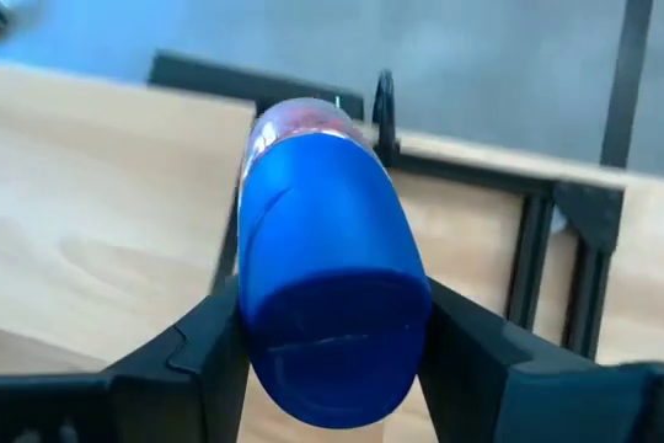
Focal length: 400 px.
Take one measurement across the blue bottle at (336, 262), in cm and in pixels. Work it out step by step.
Real size ~ 4.0 cm
Edges: (238, 268), (419, 257)
Size in pixels = sqrt((419 - 238)**2 + (268 - 257)**2) = 181 px
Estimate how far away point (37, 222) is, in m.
0.296
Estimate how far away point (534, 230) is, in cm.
38.0
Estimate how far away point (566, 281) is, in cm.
38.0
